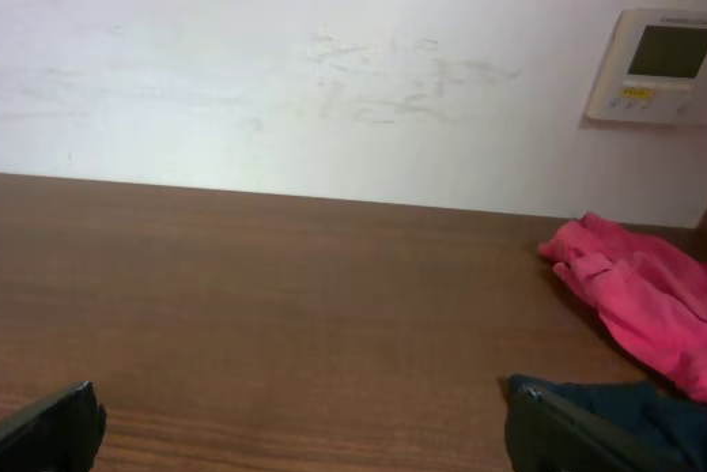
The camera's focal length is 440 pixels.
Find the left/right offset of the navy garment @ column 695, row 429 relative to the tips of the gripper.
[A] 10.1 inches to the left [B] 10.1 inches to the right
[B] 10.1 inches to the right
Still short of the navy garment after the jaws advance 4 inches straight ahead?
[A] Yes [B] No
[A] Yes
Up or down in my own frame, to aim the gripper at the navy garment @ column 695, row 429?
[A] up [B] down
[B] down
